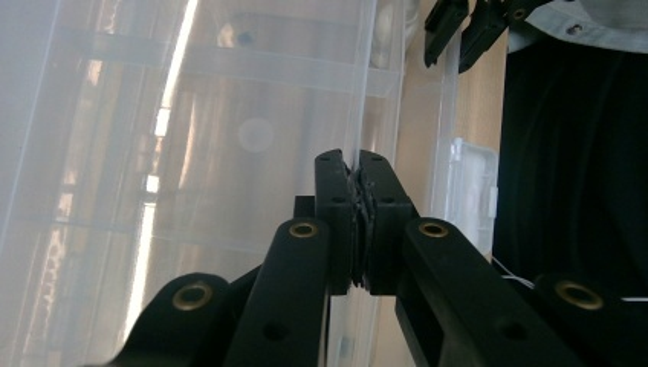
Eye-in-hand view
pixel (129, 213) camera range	24.4 cm
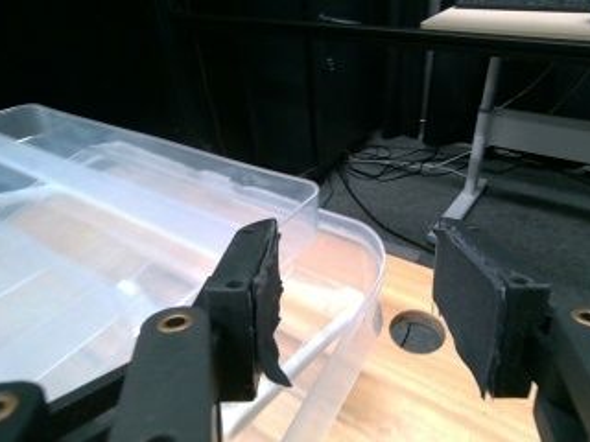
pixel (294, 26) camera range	113.1 cm
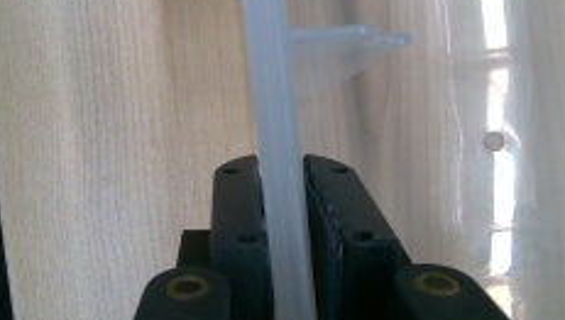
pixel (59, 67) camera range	16.1 cm
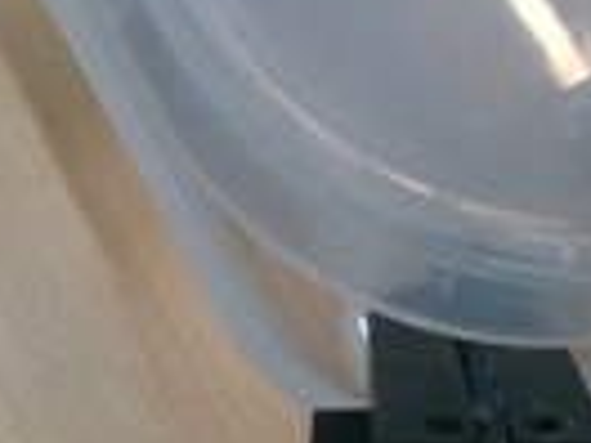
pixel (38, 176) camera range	26.1 cm
